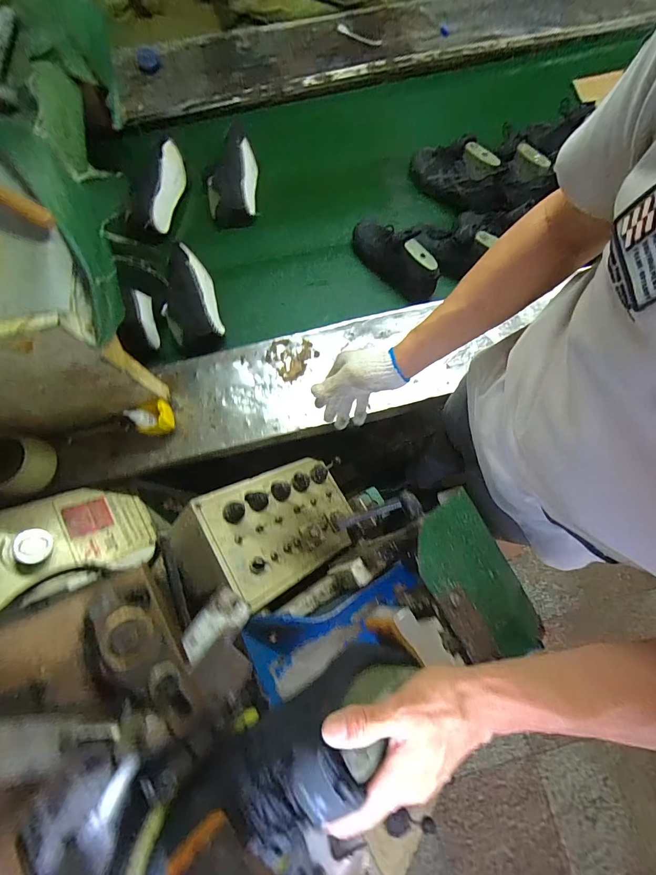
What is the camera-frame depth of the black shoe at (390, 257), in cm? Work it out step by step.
Edge pixels: (357, 223), (435, 291)
Physical size across the view ≈ 25.5 cm
Size in pixels = √((435 − 357)² + (291 − 223)²) = 103 px
Focal length ≈ 360 px
Depth = focal length × physical size / size in pixels = 360 × 25.5 / 103 = 89.1 cm
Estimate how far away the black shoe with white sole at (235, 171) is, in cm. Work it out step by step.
Edge pixels: (232, 126), (232, 229)
Physical size across the view ≈ 28.1 cm
Size in pixels = 229 − 126 = 103 px
Depth = focal length × physical size / size in pixels = 360 × 28.1 / 103 = 98.2 cm
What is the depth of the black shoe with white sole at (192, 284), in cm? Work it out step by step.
Edge pixels: (177, 242), (201, 337)
Physical size across the view ≈ 23.4 cm
Size in pixels = √((201 − 177)² + (337 − 242)²) = 98 px
Depth = focal length × physical size / size in pixels = 360 × 23.4 / 98 = 86.0 cm
